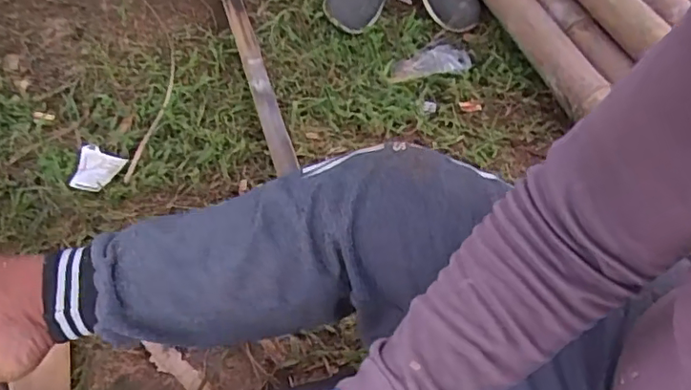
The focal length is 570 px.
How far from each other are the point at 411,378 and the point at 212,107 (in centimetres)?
72.7

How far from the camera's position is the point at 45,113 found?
973mm

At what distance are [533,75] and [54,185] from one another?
0.799 m

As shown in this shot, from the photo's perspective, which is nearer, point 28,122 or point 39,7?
point 28,122

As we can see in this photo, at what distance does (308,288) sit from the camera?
1.701 ft

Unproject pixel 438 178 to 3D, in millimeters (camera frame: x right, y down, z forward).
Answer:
(80, -14, 496)

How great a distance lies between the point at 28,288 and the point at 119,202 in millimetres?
329

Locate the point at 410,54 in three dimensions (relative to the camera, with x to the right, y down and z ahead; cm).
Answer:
(12.2, -26.0, 107.0)

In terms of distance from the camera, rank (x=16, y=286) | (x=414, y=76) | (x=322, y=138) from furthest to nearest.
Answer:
1. (x=414, y=76)
2. (x=322, y=138)
3. (x=16, y=286)

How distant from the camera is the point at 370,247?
49.4 centimetres

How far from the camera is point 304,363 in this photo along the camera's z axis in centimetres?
67.9

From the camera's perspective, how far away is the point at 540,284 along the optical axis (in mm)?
355

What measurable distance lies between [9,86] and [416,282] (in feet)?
2.814

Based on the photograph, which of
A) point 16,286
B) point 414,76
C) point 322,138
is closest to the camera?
point 16,286

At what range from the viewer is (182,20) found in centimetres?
108.3

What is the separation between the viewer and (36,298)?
52.1 cm

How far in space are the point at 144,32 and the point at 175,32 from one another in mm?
57

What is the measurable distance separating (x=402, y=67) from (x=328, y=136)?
0.738 ft

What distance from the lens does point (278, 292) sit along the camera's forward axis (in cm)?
51.7

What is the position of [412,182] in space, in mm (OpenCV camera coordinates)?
(58, -11, 493)

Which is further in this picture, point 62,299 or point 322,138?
point 322,138

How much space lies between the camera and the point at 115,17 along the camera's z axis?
1082mm

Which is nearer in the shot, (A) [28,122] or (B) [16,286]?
(B) [16,286]
